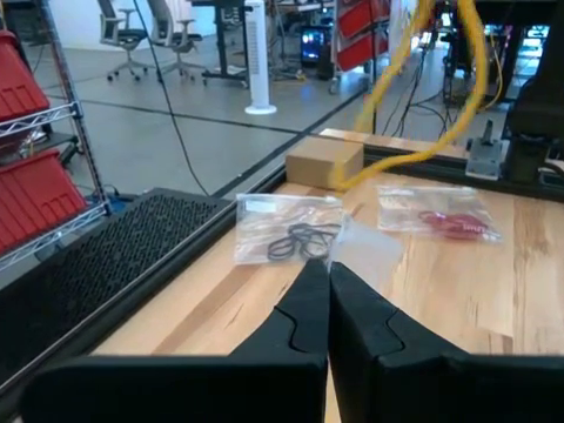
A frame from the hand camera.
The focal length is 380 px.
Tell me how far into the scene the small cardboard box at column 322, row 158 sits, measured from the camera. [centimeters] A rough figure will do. Estimated at 63 centimeters.
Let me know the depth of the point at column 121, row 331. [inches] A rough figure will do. 15 inches.
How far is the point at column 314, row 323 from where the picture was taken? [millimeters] Its depth is about 68 millimeters.
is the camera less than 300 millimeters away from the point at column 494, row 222 No.
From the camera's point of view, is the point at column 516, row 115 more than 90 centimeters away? No.
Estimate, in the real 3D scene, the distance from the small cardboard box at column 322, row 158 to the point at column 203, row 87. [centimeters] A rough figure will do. Best guess: 445 centimeters.
